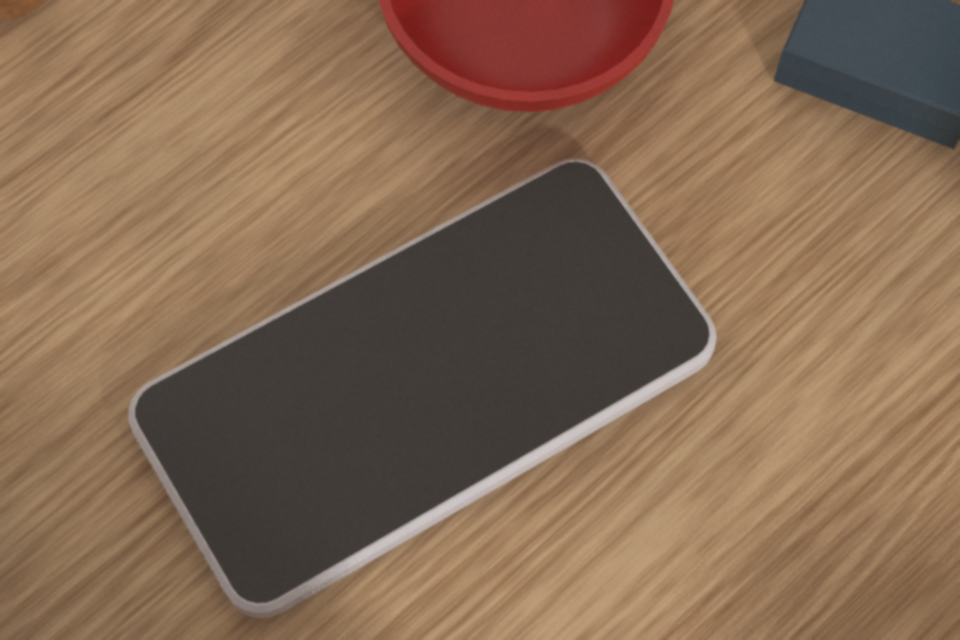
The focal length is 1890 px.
Can you measure the spot at (563,634) to the phone seen at (418,384) (cm)?
About 7.6 centimetres

So how far away from us is the phone seen at (418,384) in this picture (cm)?
About 50.0 centimetres

Depth to the spot at (16,582), please. Give it in cm.
About 48.5 centimetres

depth of the spot at (955,38)
Give it in cm.
About 53.5 centimetres

If I drew a straight line from the spot at (15,12) to the spot at (955,38), how long would it be (cm)?
About 27.0 centimetres

Need depth of the spot at (563,634) from the camera. Give it in cm.
About 48.2 centimetres

